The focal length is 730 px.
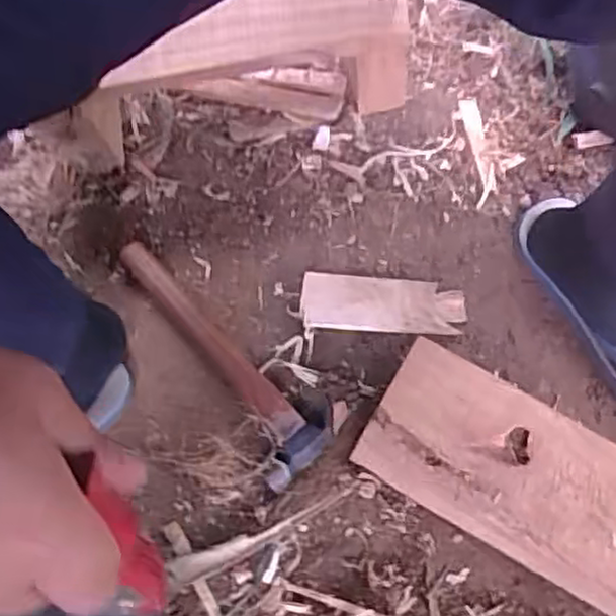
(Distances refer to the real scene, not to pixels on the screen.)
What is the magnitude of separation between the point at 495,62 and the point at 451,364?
38.3cm

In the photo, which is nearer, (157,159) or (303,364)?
(303,364)

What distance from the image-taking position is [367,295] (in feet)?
2.334

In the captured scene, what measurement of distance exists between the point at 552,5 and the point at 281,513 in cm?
42.8

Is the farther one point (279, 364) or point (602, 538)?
point (279, 364)

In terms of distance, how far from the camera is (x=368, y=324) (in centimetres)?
69.7

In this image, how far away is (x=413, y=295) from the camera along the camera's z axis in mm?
710

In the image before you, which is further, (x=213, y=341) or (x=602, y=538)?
(x=213, y=341)

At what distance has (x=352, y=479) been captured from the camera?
621 mm

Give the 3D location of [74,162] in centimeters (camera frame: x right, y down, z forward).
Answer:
(-25.1, -15.6, 77.9)

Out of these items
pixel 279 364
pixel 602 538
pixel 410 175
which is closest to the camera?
pixel 602 538

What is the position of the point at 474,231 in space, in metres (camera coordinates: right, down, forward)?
(0.170, -0.078, 0.750)

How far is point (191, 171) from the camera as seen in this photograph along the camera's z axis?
794 mm

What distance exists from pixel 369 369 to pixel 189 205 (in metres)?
0.262

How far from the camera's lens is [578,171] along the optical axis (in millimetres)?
791

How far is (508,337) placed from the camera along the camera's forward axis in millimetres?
709

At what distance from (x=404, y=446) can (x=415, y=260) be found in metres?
0.223

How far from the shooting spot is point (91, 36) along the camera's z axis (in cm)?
40.5

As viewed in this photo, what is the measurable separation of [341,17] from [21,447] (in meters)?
0.585

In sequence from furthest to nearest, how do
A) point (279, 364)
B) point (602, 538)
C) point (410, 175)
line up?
point (410, 175)
point (279, 364)
point (602, 538)

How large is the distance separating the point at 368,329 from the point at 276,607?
0.870 feet

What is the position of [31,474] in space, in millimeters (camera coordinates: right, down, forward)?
(-75, 45, 193)

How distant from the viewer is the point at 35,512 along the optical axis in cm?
19.0
